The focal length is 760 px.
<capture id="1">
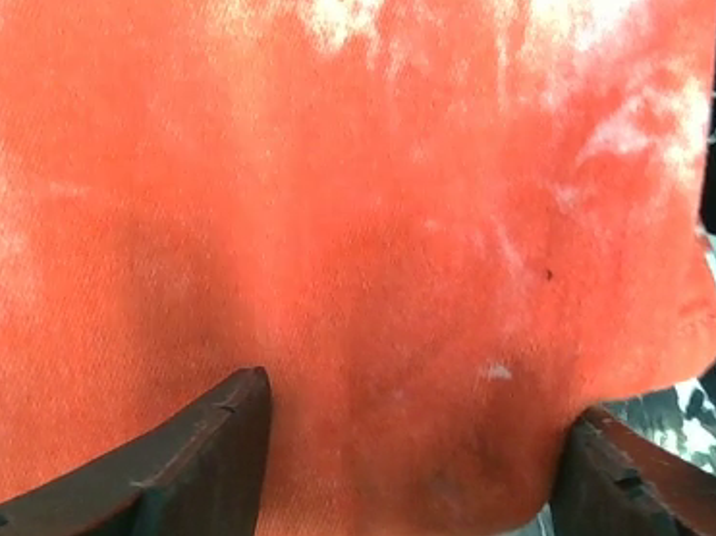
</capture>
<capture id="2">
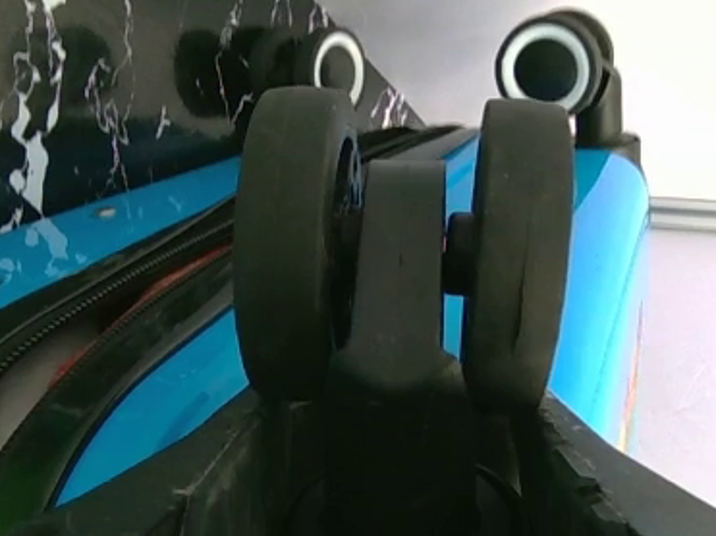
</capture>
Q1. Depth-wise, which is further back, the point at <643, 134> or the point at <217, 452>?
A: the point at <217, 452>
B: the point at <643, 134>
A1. B

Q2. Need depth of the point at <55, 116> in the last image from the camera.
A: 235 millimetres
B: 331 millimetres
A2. B

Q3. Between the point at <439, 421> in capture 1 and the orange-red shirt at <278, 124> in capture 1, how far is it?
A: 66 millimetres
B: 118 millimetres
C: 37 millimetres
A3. A

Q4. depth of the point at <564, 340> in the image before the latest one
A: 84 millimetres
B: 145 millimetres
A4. B

